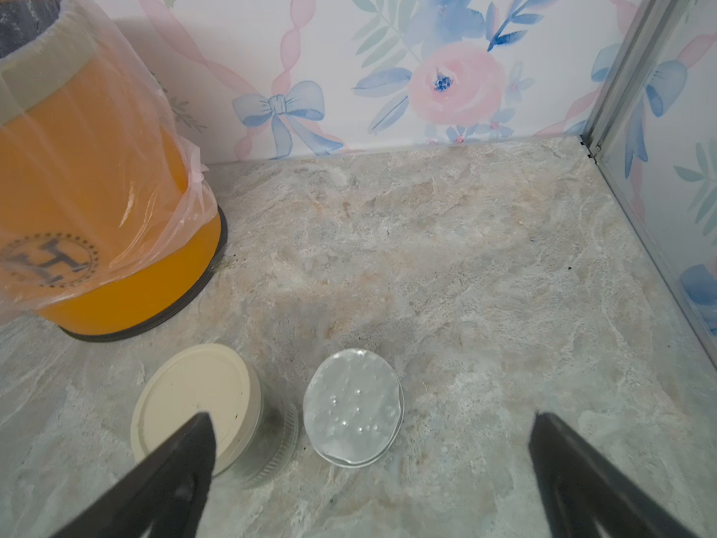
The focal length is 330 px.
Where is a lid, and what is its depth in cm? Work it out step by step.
Position in the image: (205, 379)
Edges: (140, 396), (259, 415)
Size in pixels = √((259 - 140)² + (415 - 396)²) = 121 px
Actual size ≈ 8.4 cm
Distance from the camera = focal length × actual size / size in pixels = 330 × 8.4 / 121 = 22.9 cm
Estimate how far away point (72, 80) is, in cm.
25.7
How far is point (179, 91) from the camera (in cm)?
49.4
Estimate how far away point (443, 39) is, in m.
0.456
